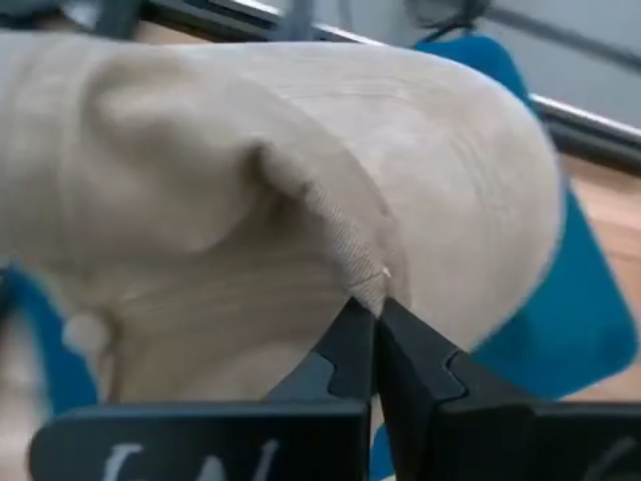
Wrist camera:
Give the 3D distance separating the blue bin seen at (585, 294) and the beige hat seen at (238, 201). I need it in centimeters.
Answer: Around 19.6 cm.
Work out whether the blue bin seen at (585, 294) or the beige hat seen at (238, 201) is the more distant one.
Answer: The blue bin.
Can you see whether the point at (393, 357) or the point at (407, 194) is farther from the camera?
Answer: The point at (407, 194).
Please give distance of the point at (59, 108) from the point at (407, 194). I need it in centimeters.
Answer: Around 9.4 cm.
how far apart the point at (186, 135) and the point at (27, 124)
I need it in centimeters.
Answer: Around 4.3 cm.
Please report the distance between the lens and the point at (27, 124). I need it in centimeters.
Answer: Around 11.3 cm.
